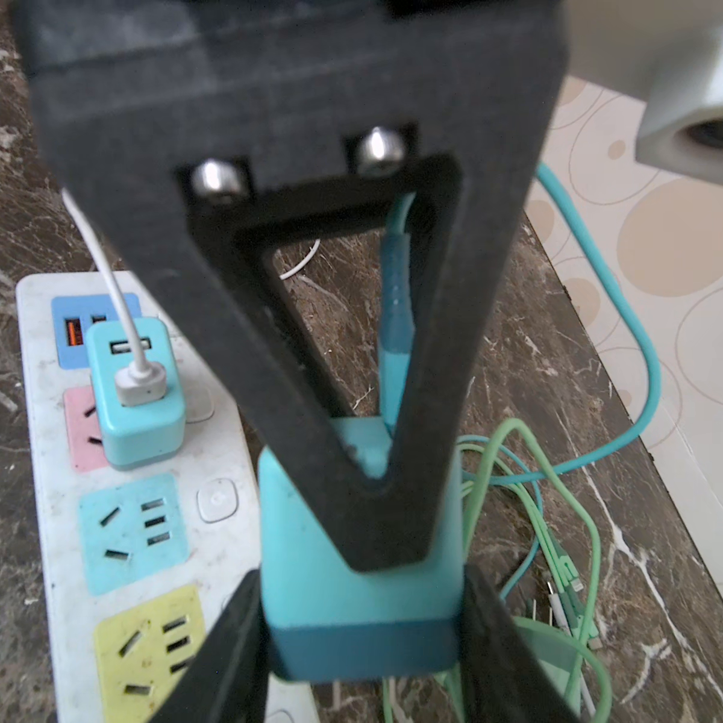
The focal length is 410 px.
Suppose the photo fades out column by column, beginning on the right. Is the yellow socket at pixel (x=150, y=644) gone before the middle of the picture?
no
When adding a border on one side to centre the charger, which side is left without a border, left or right?
right
Is a left pan the correct fix for the charger being off-centre?
yes
